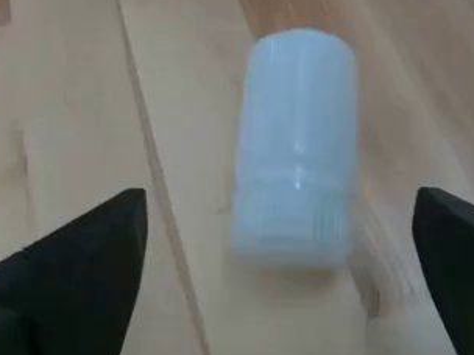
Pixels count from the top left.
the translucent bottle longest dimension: 7 cm.
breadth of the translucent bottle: 3 cm.
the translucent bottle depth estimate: 13 cm.
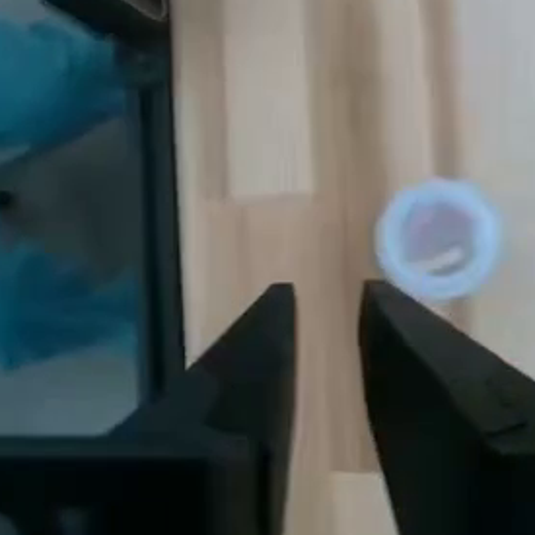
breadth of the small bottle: 3 cm.
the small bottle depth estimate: 17 cm.
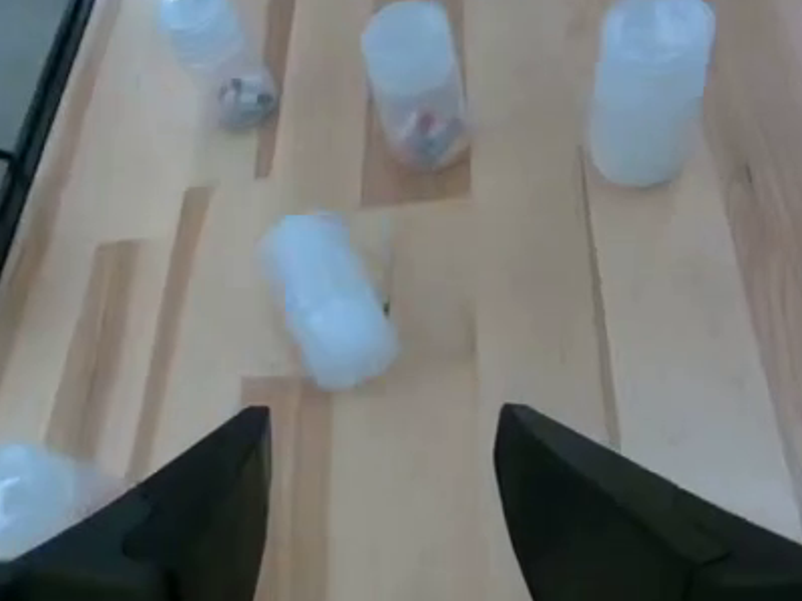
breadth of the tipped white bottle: 3 cm.
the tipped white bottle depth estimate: 22 cm.
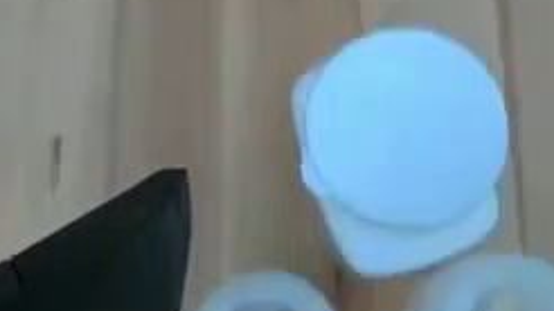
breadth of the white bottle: 4 cm.
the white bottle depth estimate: 14 cm.
